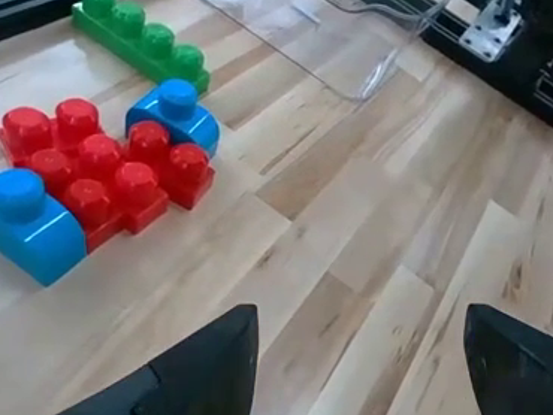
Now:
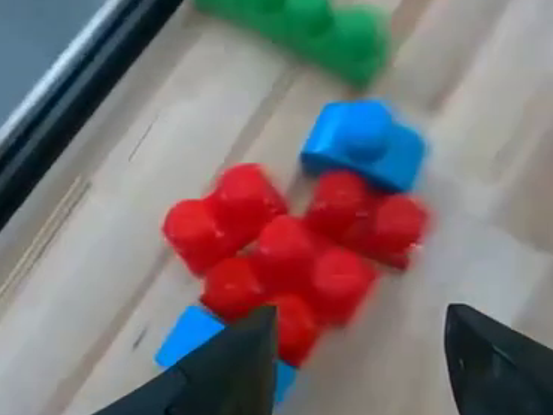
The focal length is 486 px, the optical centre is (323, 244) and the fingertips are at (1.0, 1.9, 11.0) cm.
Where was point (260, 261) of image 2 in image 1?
[76, 155]
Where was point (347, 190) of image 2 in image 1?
[158, 131]
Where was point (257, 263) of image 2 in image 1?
[74, 156]
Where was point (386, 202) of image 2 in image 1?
[185, 144]
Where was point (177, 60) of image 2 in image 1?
[45, 48]
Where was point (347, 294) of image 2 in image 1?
[142, 189]
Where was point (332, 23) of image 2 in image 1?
[171, 51]
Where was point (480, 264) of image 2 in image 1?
[244, 216]
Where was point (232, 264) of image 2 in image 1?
[54, 151]
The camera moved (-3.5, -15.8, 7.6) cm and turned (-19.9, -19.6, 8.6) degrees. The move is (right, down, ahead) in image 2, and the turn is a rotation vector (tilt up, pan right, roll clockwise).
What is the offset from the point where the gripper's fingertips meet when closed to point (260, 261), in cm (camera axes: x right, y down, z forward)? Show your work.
Match in image 1: (76, 155)
Lens distortion: small
Without the rotation = (76, 155) rotated by (19.9, 19.6, -8.6) degrees = (222, 10)
Parallax in y = 10 − 261 = -251 px
Pixels from centre = 10 − 244 = -234 px
Depth = (focal length × move down − pixels from centre × move ahead) ÷ parallax = (486 × (-15.8) − (-234) × 7.6) ÷ (-251) = (-7678.8 − (-1778.4)) ÷ (-251) = -5900.4 ÷ (-251) = 23.5 cm
Right of the camera = (x − centre x) × depth ÷ focal length = (260 − 323) × 23.5 ÷ 486 = -3.0 cm
Down from the camera = (y − centre y) × depth ÷ focal length = (261 − 244) × 23.5 ÷ 486 = 0.8 cm
From the fingertips = (right, down, depth) − fingertips = (-3.0, 0.8, 23.5) − (1.0, 1.9, 11.0) = (-4.0, -1.1, 12.5) cm
Between the fingers? no
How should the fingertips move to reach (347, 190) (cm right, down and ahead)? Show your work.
Match in image 1: (158, 131)
Lens distortion: small
Without the rotation = (158, 131) rotated by (19.9, 19.6, -8.6) degrees = (291, -40)
Parallax in y = -40 − 190 = -230 px
Pixels from centre = -40 − 244 = -284 px
Depth = (focal length × move down − pixels from centre × move ahead) ÷ parallax = (486 × (-15.8) − (-284) × 7.6) ÷ (-230) = (-7678.8 − (-2158.4)) ÷ (-230) = -5520.4 ÷ (-230) = 24.0 cm
Right of the camera = (x − centre x) × depth ÷ focal length = (347 − 323) × 24.0 ÷ 486 = 1.2 cm
Down from the camera = (y − centre y) × depth ÷ focal length = (190 − 244) × 24.0 ÷ 486 = -2.7 cm
From the fingertips = (right, down, depth) − fingertips = (1.2, -2.7, 24.0) − (1.0, 1.9, 11.0) = (0.2, -4.6, 13.0) cm
Between the fingers? no
